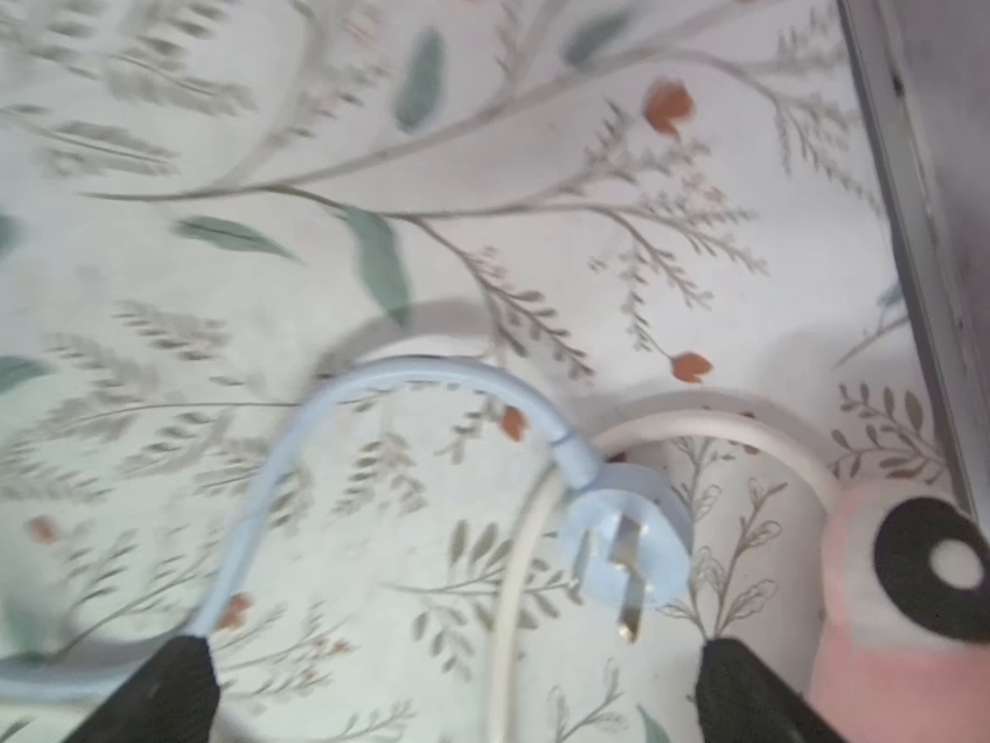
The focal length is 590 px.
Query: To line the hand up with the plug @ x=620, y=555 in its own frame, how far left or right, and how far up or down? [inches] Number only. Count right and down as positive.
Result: (1.8, 1.3)
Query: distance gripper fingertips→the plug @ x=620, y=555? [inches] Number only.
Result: 3.2
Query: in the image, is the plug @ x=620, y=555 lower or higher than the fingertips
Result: higher
